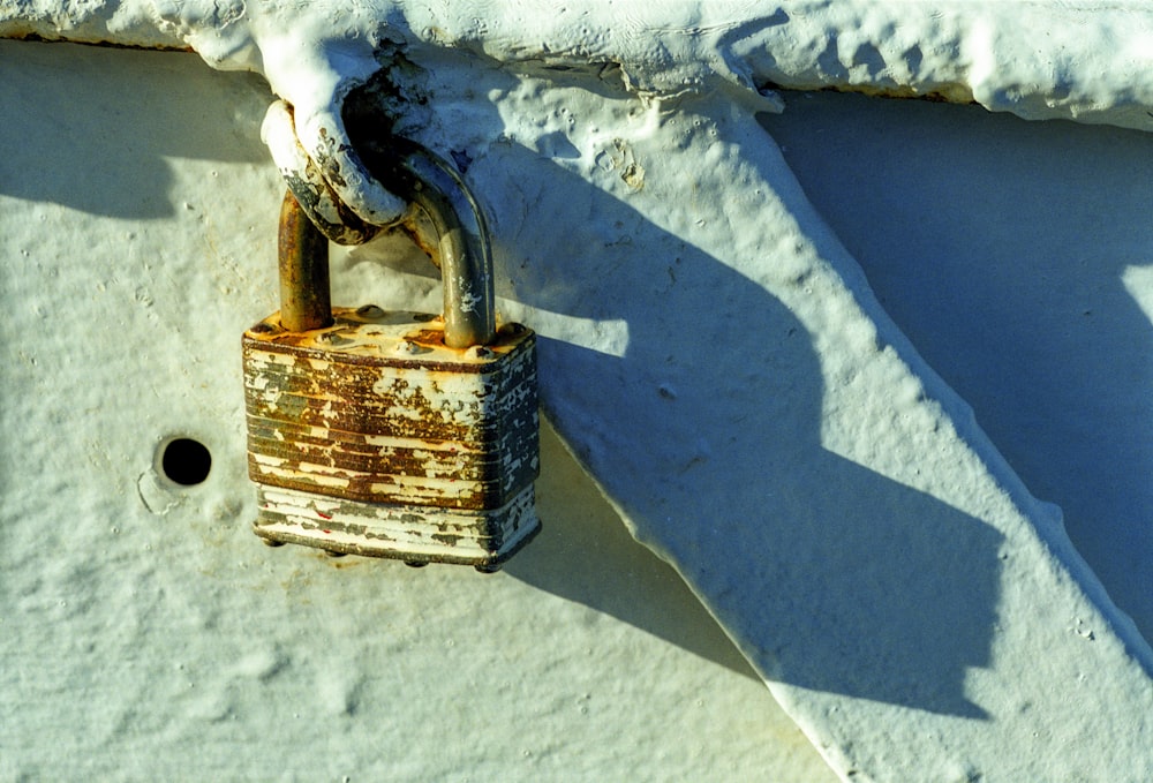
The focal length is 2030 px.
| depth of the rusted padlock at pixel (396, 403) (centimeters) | 31.8 |
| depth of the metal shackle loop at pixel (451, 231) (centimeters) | 31.8 |
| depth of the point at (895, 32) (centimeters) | 32.1 |
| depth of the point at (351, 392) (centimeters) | 32.0 |
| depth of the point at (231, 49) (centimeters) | 32.7 |
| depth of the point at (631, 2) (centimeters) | 32.3 |
